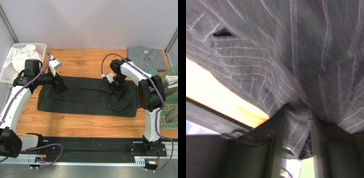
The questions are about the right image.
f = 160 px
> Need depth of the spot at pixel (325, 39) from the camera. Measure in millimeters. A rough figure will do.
88 mm
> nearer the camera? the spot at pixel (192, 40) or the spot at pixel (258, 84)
The spot at pixel (192, 40)
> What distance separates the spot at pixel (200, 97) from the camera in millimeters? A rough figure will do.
302 mm
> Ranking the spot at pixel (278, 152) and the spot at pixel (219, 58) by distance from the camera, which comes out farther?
The spot at pixel (219, 58)
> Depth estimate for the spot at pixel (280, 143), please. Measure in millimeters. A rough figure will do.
95 mm
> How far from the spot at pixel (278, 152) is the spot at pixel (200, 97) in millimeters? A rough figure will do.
251 mm
